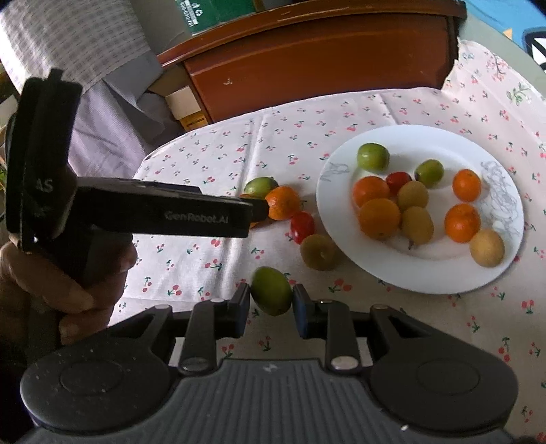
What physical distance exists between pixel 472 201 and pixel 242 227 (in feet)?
0.65

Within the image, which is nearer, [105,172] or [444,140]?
[444,140]

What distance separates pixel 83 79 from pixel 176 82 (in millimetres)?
274

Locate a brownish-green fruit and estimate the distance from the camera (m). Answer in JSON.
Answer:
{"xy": [319, 252], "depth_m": 0.183}

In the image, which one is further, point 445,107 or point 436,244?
point 445,107

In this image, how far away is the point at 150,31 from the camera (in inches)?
22.56

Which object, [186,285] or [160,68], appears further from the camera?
[160,68]

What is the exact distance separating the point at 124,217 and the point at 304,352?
0.456 feet

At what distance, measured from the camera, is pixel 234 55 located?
1.060 ft

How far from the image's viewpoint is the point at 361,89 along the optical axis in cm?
34.3

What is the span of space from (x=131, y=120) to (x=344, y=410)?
0.64m

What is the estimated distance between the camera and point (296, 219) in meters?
0.21

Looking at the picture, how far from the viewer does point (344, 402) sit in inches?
1.67

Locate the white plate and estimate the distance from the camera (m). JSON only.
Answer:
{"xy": [409, 146], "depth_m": 0.239}

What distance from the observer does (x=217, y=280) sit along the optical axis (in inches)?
8.66

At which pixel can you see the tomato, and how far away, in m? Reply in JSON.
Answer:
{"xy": [302, 222], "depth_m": 0.211}

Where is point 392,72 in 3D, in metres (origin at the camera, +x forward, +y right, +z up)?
(0.306, 0.191, 0.243)

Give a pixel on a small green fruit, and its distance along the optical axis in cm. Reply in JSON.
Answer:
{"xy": [272, 290], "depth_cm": 12.3}

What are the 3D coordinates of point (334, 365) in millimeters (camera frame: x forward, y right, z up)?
(56, 16, -34)

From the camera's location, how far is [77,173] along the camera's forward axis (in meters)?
0.54

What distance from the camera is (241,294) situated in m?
0.11
